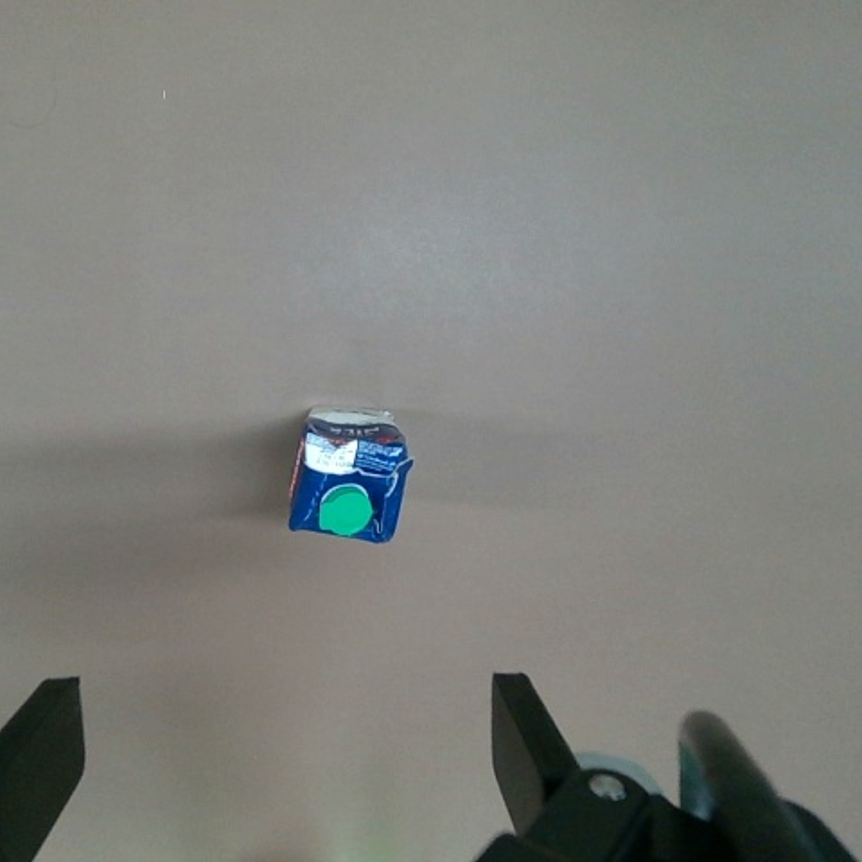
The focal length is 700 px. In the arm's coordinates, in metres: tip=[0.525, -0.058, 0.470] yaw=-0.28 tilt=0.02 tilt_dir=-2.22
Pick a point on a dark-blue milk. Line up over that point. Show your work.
Dark-blue milk: at (349, 476)
Where the gripper would land: (313, 473)
Gap right in the picture ≈ 0.021 m
Gap up in the picture ≈ -0.002 m
Picture right, in the arm's axes = (cos(yaw), sin(yaw)) = (cos(-0.28), sin(-0.28)) = (0.961, -0.276)
Picture up, in the arm's axes = (-sin(yaw), cos(yaw)) = (0.276, 0.961)
Move = gap right × picture right + gap up × picture up = 0.021 × (0.961, -0.276) + (-0.002) × (0.276, 0.961) = (0.020, -0.008) m
Target = tip + move = (0.525, -0.058) + (0.020, -0.008) = (0.545, -0.066) m
Distance to move = √(0.020² + (-0.008)²) = 0.022 m
Lined up before moving (within 0.02 m)? 0.022 ≥ 0.02, so no
